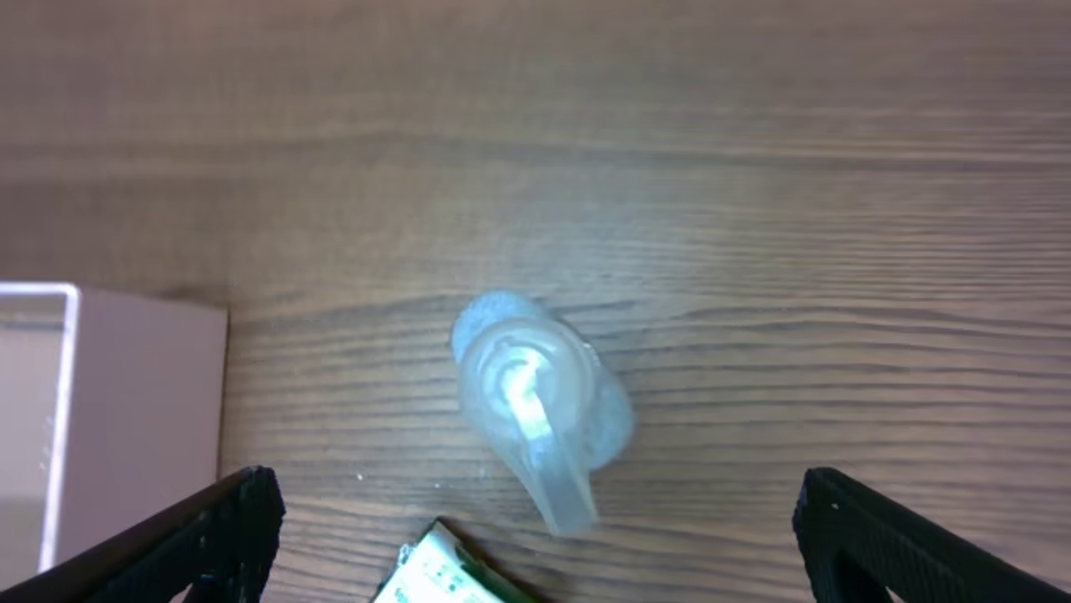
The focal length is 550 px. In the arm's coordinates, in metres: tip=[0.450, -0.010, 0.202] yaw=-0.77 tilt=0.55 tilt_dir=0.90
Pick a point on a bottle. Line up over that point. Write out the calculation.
Bottle: at (544, 401)
Spot straight below the gripper: (548, 434)
Error right in the picture ≈ -0.001 m
Error up in the picture ≈ 0.011 m
Picture right, in the arm's axes = (cos(yaw), sin(yaw)) = (cos(-0.77), sin(-0.77)) = (0.718, -0.696)
Picture up, in the arm's axes = (-sin(yaw), cos(yaw)) = (0.696, 0.718)
Move = error right × picture right + error up × picture up = -0.001 × (0.718, -0.696) + 0.011 × (0.696, 0.718) = (0.007, 0.009) m
New position = tip + move = (0.450, -0.010) + (0.007, 0.009) = (0.457, -0.001) m
Length of the move = √(0.007² + 0.009²) = 0.011 m
Lined up already (within 0.02 m)? 0.011 < 0.02, so yes
